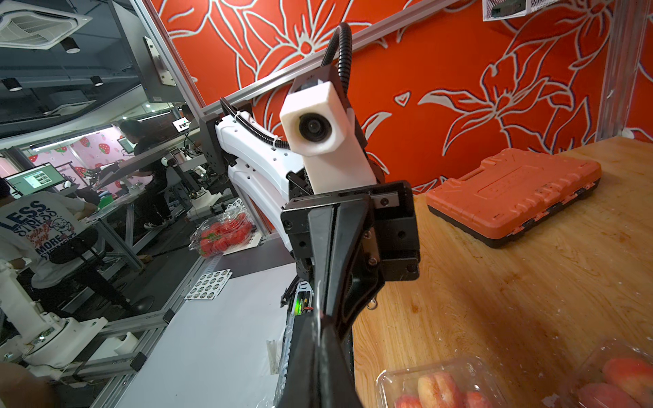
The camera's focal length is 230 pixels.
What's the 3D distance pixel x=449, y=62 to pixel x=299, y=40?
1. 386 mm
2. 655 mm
1
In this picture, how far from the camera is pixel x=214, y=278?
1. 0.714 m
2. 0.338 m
1
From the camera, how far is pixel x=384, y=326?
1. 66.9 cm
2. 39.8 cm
2
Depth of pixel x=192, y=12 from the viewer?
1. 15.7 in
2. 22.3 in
2
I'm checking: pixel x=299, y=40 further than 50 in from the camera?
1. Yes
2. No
2
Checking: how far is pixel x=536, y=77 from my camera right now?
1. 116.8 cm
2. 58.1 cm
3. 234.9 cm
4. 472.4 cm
2
